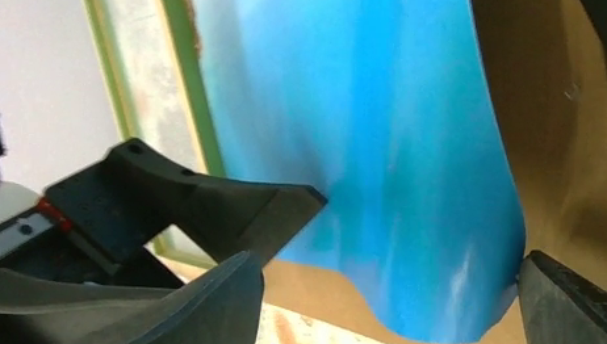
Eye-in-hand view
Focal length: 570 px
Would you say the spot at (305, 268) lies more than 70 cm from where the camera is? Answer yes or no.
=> no
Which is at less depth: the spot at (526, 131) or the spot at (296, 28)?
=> the spot at (526, 131)
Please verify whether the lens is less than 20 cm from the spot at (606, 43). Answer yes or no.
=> yes
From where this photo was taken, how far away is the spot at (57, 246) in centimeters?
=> 28.3 cm
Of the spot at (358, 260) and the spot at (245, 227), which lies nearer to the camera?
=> the spot at (358, 260)
